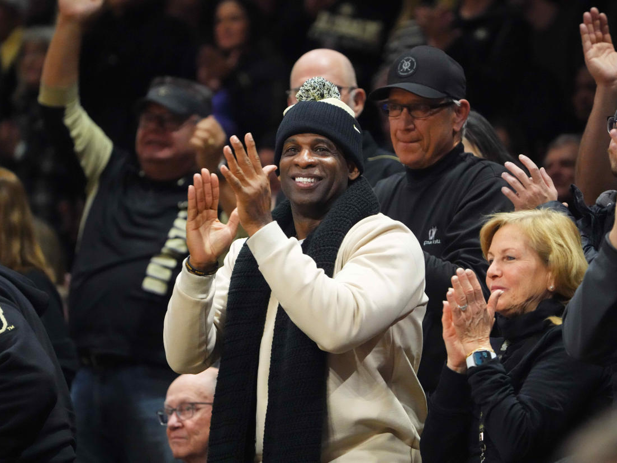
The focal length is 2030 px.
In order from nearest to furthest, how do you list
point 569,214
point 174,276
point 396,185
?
point 569,214 < point 396,185 < point 174,276

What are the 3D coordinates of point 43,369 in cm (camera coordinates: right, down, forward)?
(-78, 41, 597)

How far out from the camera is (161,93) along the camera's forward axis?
33.7 ft

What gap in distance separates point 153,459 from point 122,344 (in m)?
0.71

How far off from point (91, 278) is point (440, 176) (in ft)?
8.71

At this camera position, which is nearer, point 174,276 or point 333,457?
point 333,457

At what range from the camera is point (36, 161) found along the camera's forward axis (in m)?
15.2

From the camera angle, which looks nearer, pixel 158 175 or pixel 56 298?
pixel 56 298

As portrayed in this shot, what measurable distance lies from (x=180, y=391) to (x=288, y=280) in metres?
2.81

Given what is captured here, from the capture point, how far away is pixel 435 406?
575 cm

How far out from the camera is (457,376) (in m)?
5.72

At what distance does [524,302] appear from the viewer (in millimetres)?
5907

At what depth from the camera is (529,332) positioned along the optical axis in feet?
19.1

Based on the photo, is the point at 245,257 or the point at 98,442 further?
the point at 98,442

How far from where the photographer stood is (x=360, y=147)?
6161 mm

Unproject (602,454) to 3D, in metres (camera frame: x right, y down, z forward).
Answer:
(0.34, 0.26, 2.37)

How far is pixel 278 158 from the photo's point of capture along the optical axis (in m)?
6.18

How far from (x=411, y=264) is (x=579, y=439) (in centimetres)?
278

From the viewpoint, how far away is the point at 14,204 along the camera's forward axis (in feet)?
29.7

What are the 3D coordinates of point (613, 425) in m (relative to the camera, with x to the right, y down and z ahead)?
(0.38, 0.24, 2.53)

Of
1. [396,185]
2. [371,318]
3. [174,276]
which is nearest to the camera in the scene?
[371,318]

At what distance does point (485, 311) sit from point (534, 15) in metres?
7.01

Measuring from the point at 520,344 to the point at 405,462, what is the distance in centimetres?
55
